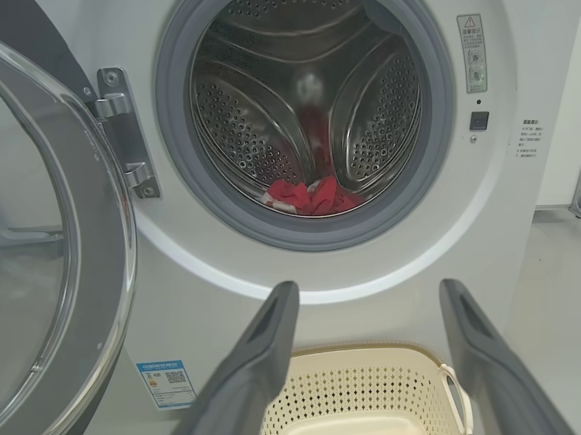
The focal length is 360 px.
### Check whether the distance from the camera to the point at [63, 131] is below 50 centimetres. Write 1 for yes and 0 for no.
1

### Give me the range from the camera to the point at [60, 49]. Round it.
33 centimetres

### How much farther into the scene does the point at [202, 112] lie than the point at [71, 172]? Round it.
15 centimetres

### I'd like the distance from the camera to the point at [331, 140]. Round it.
50 centimetres

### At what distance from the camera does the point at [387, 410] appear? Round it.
54 centimetres

